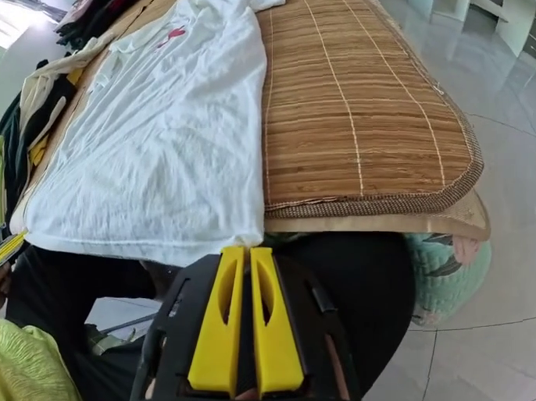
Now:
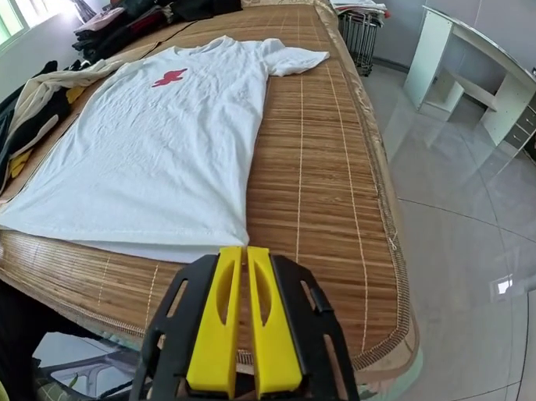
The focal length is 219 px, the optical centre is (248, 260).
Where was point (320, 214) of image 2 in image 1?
[355, 75]
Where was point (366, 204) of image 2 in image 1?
[399, 66]
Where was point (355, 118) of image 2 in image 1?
[364, 8]
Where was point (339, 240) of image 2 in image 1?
[382, 89]
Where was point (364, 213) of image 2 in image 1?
[399, 71]
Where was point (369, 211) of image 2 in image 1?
[404, 70]
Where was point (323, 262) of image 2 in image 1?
[371, 105]
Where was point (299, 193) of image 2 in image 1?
[328, 63]
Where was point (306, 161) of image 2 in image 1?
[327, 41]
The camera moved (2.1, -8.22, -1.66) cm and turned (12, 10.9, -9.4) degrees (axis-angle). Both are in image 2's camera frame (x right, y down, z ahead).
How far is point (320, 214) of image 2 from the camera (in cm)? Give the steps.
In image 1: (355, 75)
Lens distortion: too large to triangulate
Estimated depth ≈ 23.1 cm
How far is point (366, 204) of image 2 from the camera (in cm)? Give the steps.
In image 1: (399, 66)
Lens distortion: too large to triangulate
Estimated depth ≈ 23.3 cm
